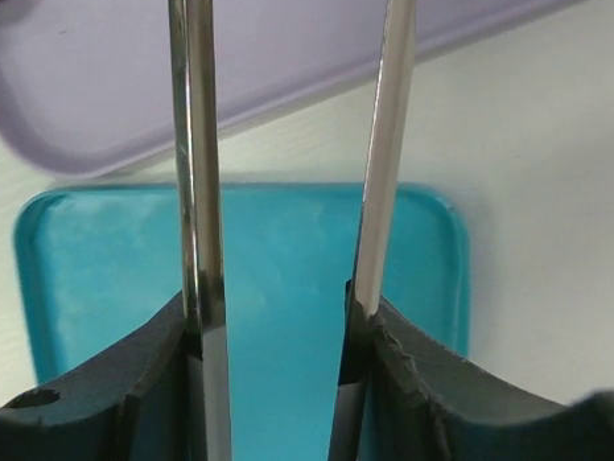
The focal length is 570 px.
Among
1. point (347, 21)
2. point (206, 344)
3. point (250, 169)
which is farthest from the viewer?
point (250, 169)

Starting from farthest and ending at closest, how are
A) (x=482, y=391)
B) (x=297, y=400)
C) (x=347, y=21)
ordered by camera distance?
(x=297, y=400), (x=347, y=21), (x=482, y=391)

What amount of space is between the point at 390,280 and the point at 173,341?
151mm

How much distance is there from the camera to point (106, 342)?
0.25 m

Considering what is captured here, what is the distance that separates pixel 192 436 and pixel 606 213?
191 mm

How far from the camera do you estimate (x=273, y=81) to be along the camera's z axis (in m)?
0.22

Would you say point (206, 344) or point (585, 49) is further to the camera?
point (585, 49)

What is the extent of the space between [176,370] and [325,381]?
17.1 cm

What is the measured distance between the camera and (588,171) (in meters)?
0.22

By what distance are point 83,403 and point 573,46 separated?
20.8cm

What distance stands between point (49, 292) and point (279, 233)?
0.11 meters

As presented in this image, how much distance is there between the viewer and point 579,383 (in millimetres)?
249

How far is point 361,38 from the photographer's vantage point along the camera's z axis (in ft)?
0.69

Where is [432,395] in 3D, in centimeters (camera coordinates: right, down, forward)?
(1.6, 2.1, 7.5)

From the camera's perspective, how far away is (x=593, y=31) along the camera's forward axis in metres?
0.21

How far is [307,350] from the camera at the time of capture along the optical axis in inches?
9.81

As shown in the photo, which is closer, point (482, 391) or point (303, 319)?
point (482, 391)

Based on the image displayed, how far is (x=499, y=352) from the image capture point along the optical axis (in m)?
0.25

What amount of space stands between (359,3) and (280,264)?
10.6 centimetres

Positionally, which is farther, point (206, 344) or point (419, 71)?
point (419, 71)

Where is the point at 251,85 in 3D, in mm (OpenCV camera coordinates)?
(-21, -56, 218)

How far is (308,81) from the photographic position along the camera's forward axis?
0.22 metres

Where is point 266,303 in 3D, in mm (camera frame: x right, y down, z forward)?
(-18, 31, 244)
